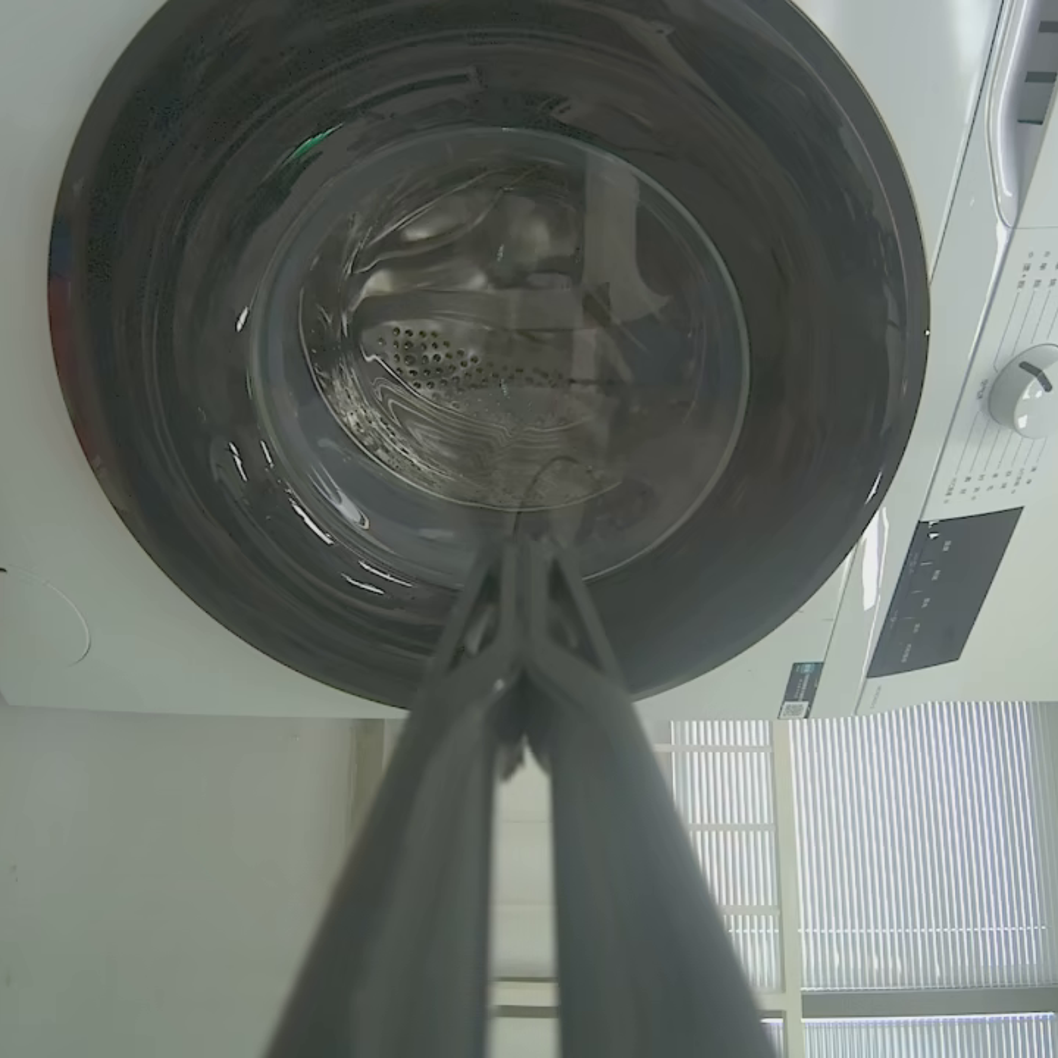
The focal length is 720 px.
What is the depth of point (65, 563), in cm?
53.2
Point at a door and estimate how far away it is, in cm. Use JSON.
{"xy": [175, 443], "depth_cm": 42.9}
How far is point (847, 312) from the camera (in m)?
0.389
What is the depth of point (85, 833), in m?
0.770
